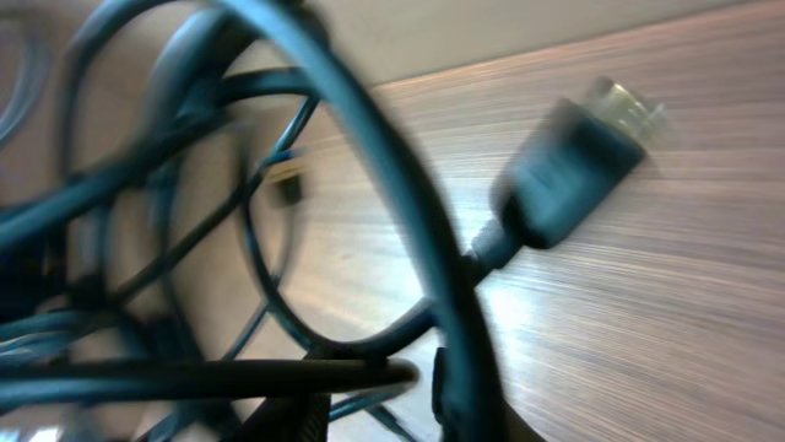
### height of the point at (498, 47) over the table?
It's 1.6 cm up.

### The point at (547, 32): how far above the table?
It's 2.0 cm up.

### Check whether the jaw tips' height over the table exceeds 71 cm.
No.

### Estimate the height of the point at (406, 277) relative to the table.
It's 0.0 cm up.

